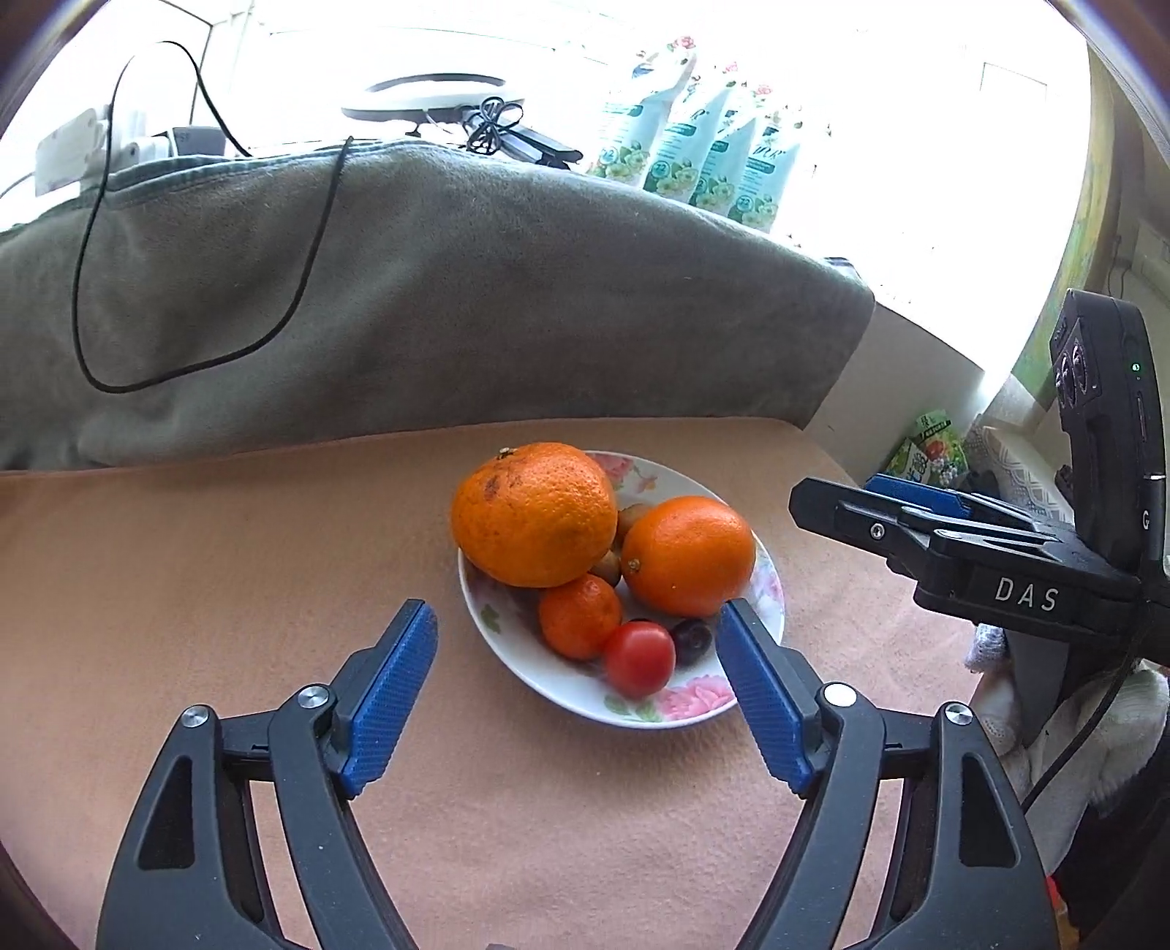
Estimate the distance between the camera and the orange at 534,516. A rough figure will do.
around 17 centimeters
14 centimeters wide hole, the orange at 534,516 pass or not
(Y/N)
Y
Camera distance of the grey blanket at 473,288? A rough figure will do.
around 23 centimeters
